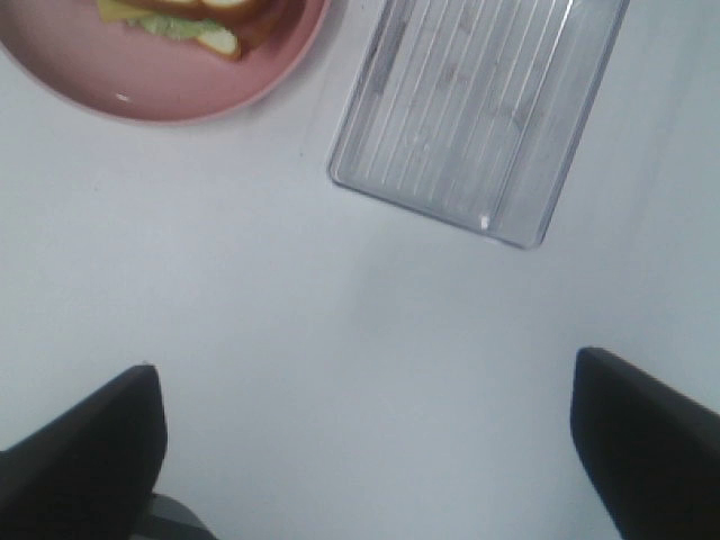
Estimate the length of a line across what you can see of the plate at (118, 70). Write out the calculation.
Actual span ≈ 15.4 cm
Edges: (18, 60), (298, 60)
Span in pixels = 298 - 18 = 280 px
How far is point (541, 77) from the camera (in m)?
0.375
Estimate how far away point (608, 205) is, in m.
0.386
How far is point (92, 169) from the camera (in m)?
0.351
